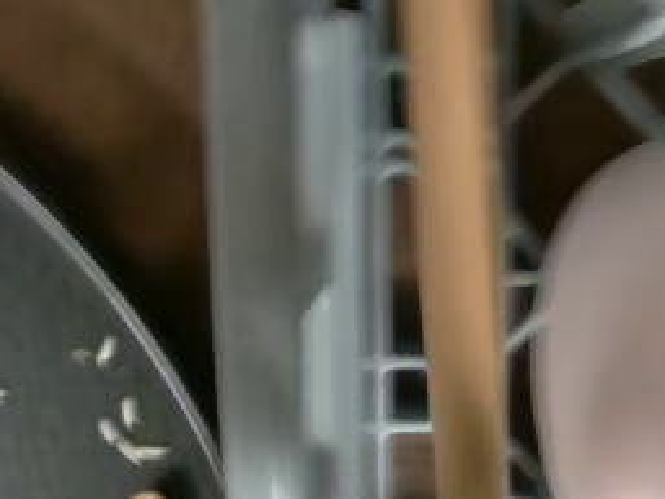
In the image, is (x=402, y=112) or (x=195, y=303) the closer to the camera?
(x=402, y=112)

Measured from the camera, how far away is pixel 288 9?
4.16 inches

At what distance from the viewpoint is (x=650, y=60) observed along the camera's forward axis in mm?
183

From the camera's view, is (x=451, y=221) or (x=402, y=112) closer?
(x=451, y=221)

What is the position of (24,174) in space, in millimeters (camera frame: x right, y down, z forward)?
(-72, -18, 215)

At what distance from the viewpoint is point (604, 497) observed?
0.373ft

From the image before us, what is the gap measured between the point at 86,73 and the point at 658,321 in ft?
0.500

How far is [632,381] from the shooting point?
11.4 centimetres

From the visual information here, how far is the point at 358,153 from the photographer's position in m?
0.159

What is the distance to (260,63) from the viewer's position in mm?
105

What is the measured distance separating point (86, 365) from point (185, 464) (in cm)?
3.4

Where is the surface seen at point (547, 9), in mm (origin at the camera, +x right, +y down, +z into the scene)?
(48, -54, 184)

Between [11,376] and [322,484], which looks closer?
[322,484]

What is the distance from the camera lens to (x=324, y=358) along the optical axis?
146mm

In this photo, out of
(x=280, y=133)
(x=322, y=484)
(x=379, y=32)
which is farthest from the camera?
(x=379, y=32)

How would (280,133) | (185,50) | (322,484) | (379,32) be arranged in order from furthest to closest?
(185,50) → (379,32) → (322,484) → (280,133)

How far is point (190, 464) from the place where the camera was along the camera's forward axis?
0.717 ft

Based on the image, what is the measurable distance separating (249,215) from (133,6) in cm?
11.8

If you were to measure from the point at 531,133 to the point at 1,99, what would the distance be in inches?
4.99

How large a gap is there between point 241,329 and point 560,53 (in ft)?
0.363

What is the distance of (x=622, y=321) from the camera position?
0.117m

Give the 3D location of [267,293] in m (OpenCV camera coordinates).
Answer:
(-0.008, 0.006, 0.110)
